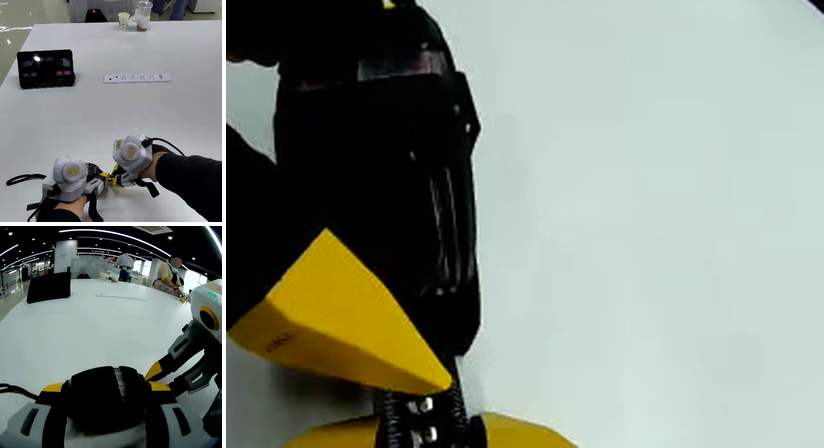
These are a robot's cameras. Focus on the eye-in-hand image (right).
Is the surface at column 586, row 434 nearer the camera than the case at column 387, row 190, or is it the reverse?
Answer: case at column 387, row 190
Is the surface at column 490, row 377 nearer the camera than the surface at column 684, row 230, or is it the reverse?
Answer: surface at column 490, row 377
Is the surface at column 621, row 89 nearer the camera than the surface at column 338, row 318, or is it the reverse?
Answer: surface at column 338, row 318
